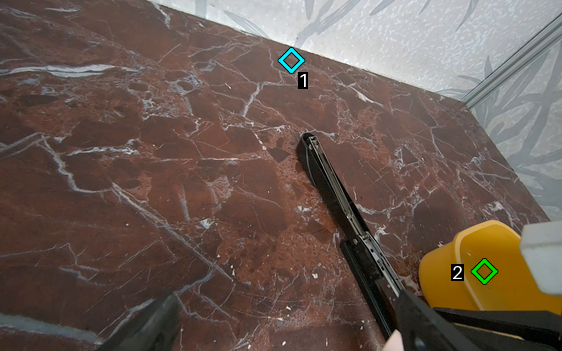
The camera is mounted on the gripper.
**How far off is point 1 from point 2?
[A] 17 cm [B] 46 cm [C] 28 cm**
[B] 46 cm

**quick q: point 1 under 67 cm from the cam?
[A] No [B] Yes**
[B] Yes

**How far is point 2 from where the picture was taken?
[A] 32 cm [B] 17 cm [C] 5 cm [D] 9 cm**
[A] 32 cm

